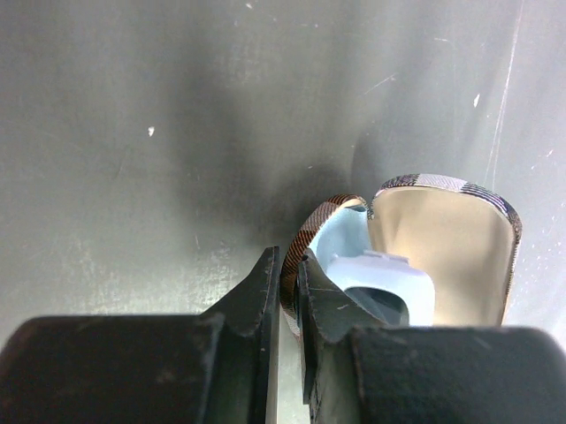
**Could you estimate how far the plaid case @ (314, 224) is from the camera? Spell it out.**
thirteen centimetres

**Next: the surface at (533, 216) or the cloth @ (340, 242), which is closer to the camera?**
the cloth @ (340, 242)

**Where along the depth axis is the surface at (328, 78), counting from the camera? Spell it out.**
fourteen centimetres

